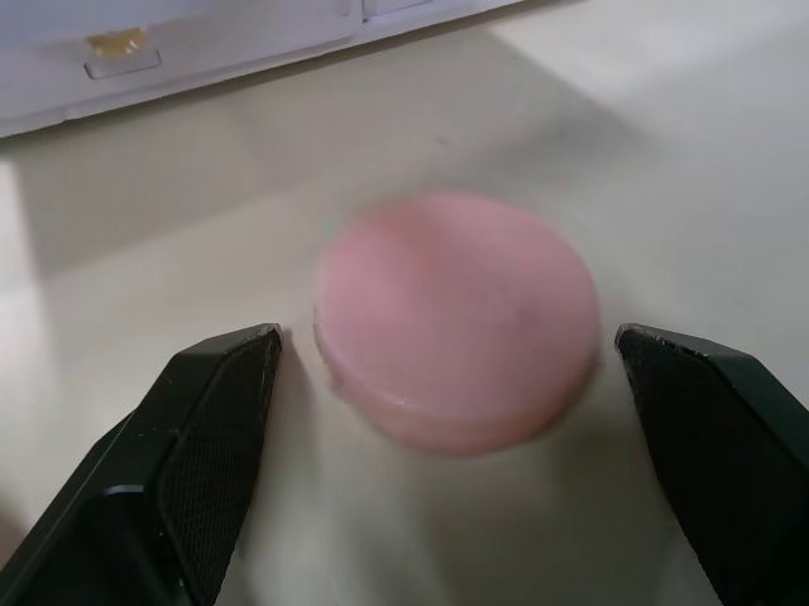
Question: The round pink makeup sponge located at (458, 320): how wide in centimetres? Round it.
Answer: 5

